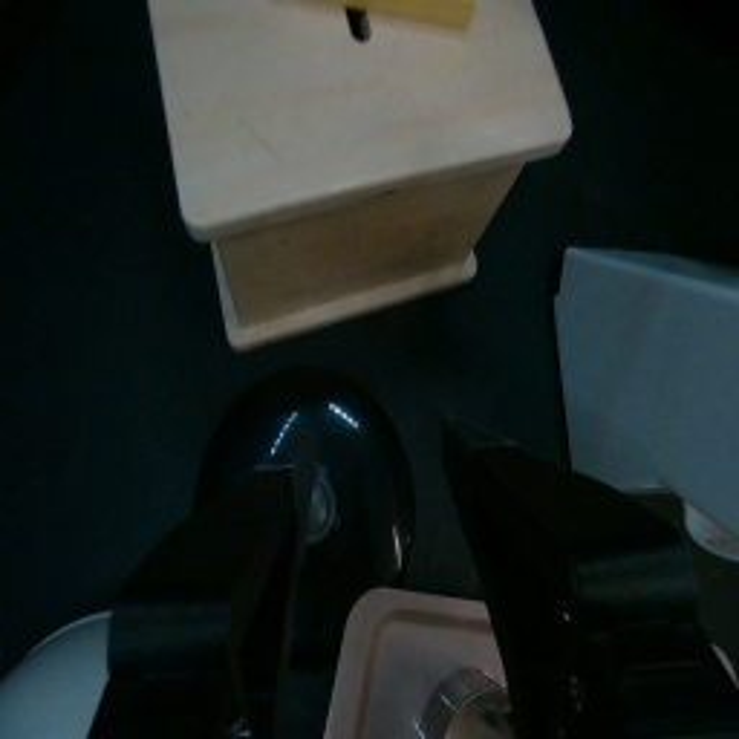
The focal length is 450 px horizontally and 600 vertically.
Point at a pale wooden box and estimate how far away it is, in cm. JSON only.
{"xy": [362, 145], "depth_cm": 16.0}
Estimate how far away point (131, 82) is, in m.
0.28
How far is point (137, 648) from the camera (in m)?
0.07
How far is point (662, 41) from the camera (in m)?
0.34
